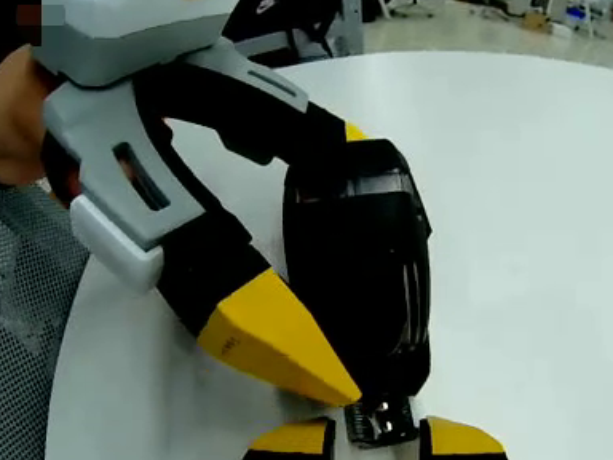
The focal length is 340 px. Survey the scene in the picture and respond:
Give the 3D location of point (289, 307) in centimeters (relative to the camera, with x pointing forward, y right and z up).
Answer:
(8.9, -0.5, -2.1)

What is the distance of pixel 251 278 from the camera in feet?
0.28

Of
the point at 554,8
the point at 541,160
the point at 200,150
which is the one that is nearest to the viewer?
the point at 541,160

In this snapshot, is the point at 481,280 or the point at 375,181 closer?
the point at 375,181

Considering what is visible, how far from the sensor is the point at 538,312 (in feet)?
0.43

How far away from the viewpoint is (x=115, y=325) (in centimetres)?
18.4

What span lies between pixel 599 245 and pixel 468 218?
0.286ft

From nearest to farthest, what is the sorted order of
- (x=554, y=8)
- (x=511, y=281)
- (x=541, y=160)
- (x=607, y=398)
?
(x=607, y=398) → (x=511, y=281) → (x=541, y=160) → (x=554, y=8)

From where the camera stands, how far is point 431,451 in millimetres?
72

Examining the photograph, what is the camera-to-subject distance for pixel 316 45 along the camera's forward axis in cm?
94.7

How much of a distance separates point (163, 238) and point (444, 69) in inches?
16.11

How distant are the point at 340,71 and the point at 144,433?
16.92 inches

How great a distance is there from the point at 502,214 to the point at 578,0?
476.7 cm

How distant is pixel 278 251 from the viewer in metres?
0.20

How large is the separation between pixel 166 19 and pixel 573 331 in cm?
21.6

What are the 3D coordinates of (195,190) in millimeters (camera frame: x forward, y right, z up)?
(94, -33, 11)

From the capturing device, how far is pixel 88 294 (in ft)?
0.68

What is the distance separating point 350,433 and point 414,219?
0.09m

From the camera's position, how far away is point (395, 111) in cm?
31.0

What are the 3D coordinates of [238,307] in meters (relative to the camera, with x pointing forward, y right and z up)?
(0.080, -0.017, -0.018)

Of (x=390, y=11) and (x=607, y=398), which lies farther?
(x=390, y=11)

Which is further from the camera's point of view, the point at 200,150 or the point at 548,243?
the point at 200,150

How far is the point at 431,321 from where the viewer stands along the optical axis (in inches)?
5.70
